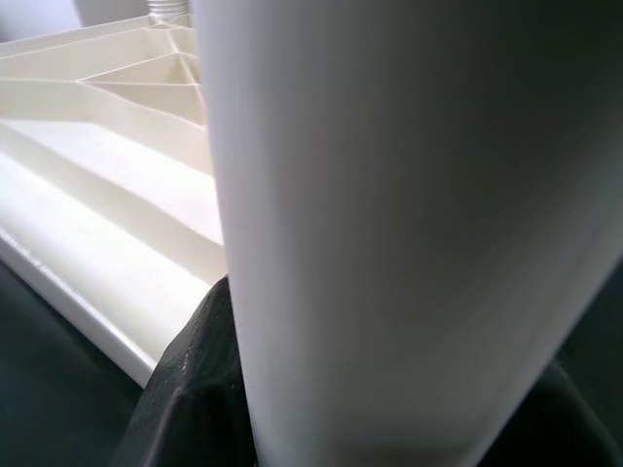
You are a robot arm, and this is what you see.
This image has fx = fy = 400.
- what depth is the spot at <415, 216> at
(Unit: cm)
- 5.0 cm
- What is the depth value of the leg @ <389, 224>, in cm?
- 5.2 cm
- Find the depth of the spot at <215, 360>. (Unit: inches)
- 2.4 in
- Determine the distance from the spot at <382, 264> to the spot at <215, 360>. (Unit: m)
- 0.030 m
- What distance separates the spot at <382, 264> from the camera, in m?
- 0.054 m
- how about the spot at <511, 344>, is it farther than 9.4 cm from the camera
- Nope
